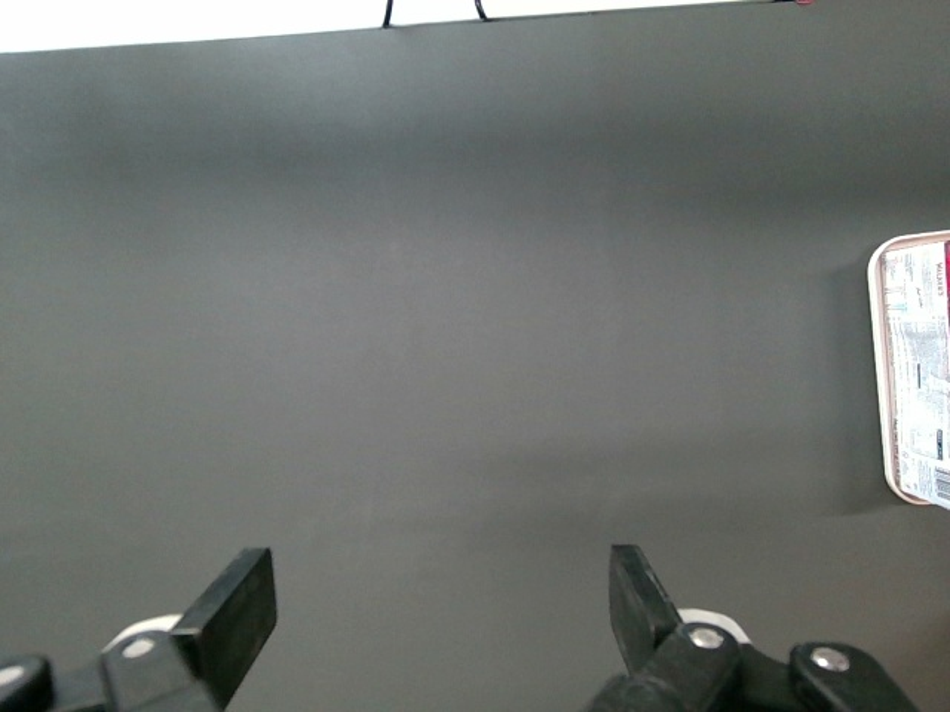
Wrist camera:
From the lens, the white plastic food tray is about 520 mm away.
